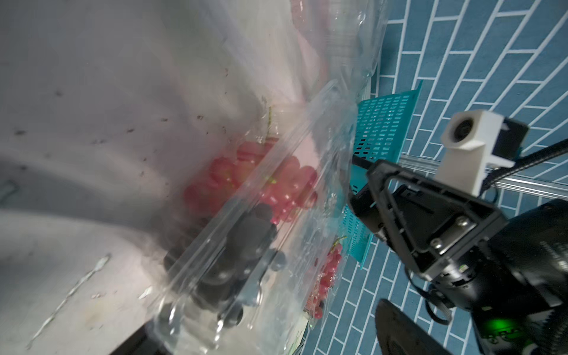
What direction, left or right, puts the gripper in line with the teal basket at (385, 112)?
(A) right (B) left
(A)
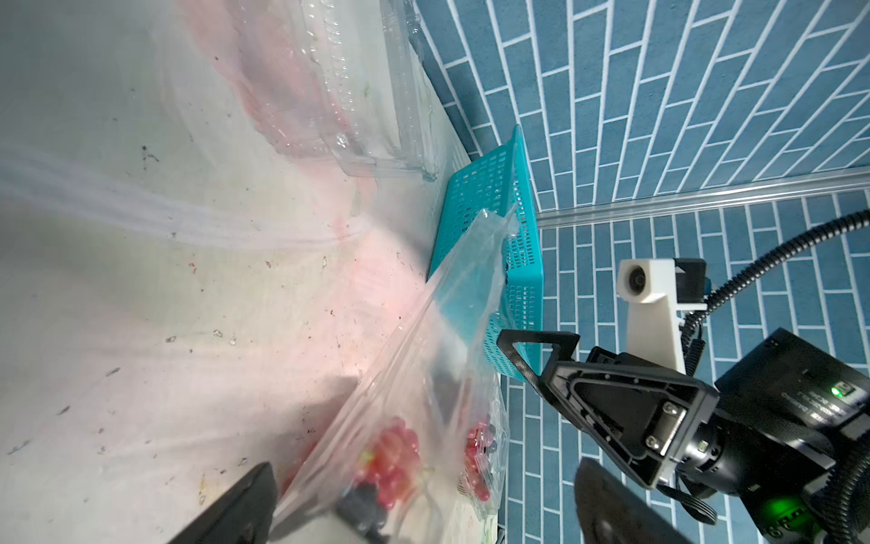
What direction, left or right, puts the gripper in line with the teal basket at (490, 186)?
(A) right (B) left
(A)
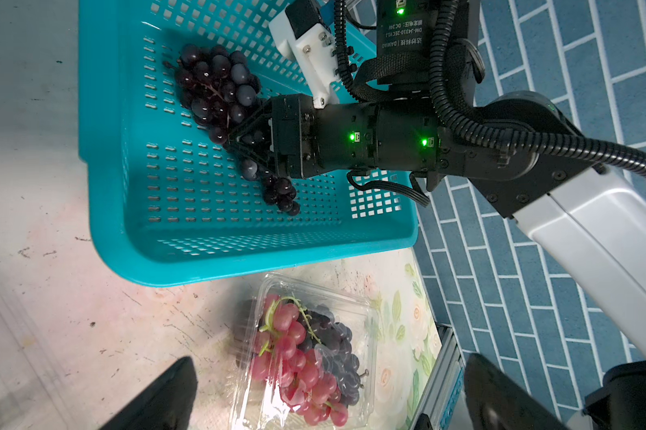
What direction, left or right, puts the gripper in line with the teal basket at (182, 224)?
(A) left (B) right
(A)
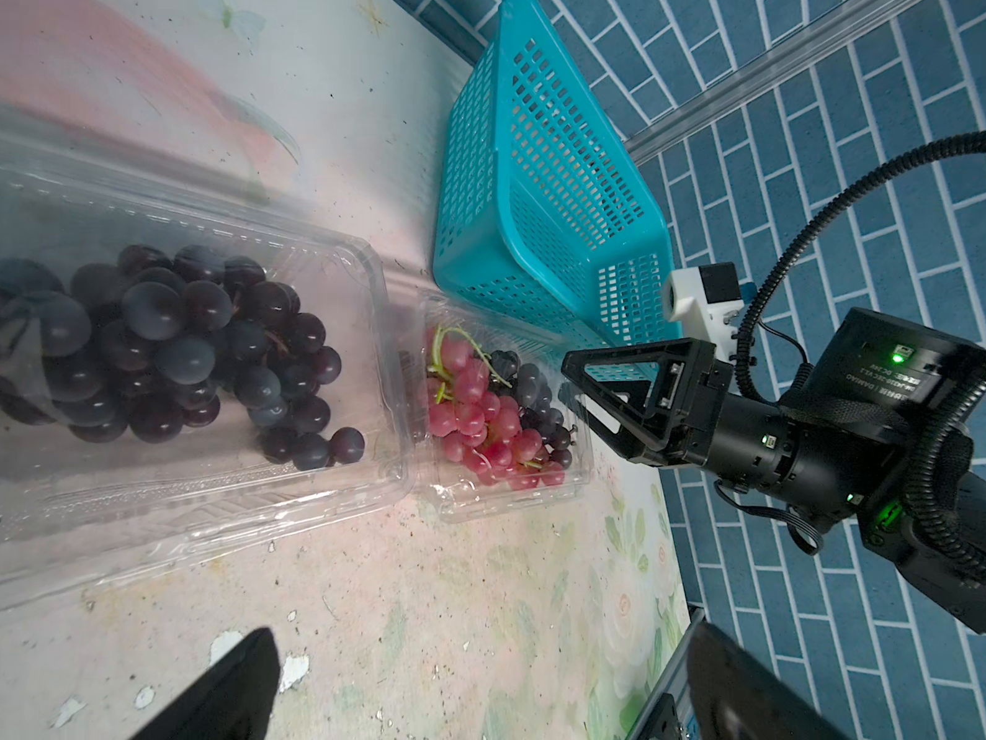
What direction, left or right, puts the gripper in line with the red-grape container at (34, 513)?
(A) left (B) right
(A)
